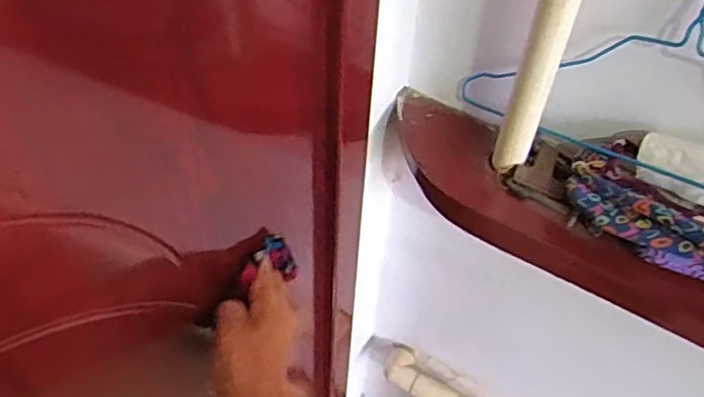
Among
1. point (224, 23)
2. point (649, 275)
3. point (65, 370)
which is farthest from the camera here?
point (65, 370)

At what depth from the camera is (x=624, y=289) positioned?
57.9 centimetres

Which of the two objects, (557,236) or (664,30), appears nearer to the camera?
(664,30)

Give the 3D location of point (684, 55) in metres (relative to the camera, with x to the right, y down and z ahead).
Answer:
(0.279, -0.120, 0.521)

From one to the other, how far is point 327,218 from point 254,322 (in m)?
0.226

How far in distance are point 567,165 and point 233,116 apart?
38.1 centimetres

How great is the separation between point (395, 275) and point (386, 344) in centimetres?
20.6

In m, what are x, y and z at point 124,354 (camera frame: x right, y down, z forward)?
(-0.466, 0.321, 1.286)

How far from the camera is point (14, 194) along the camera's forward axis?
1.130 m

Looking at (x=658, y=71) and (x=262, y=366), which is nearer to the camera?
(x=262, y=366)

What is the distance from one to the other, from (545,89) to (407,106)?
0.558 feet

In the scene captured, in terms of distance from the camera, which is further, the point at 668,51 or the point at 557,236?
the point at 557,236

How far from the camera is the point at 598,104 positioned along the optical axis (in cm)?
64.7

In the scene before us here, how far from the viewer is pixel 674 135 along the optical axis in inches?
23.52

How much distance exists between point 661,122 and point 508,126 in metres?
0.149

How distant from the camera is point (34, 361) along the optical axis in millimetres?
1217

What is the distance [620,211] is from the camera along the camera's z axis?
1.809ft

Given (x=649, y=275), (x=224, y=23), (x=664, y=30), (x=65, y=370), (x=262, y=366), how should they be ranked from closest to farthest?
1. (x=262, y=366)
2. (x=664, y=30)
3. (x=649, y=275)
4. (x=224, y=23)
5. (x=65, y=370)

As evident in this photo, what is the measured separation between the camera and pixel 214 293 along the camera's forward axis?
1.634 feet

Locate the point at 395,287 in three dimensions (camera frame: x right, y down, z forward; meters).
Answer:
(0.069, 0.140, 0.981)

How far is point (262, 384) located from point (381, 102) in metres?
0.380

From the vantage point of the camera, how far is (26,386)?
1.206 metres

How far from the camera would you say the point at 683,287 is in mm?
558
